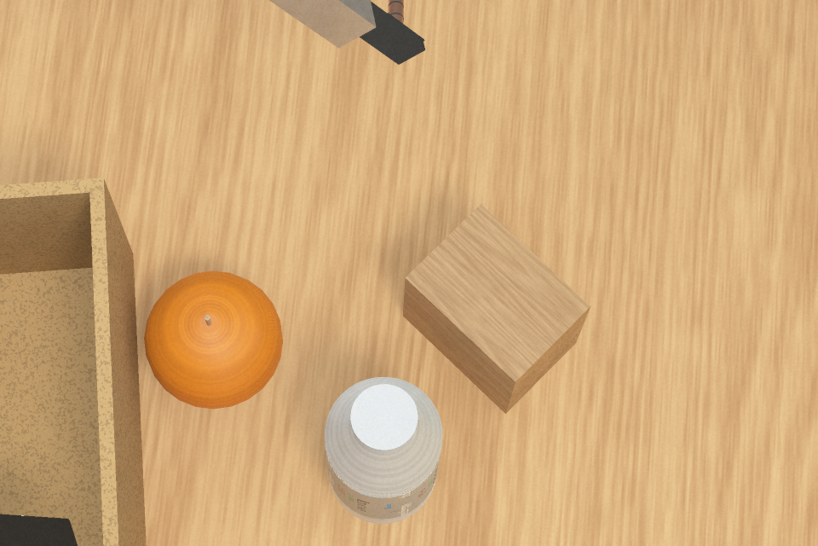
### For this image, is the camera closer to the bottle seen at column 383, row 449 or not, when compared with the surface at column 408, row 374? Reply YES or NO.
YES

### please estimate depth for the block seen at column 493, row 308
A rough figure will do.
96 centimetres from the camera.

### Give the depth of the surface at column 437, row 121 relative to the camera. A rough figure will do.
106 centimetres.

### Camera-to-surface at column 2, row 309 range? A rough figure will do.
Its depth is about 102 centimetres.

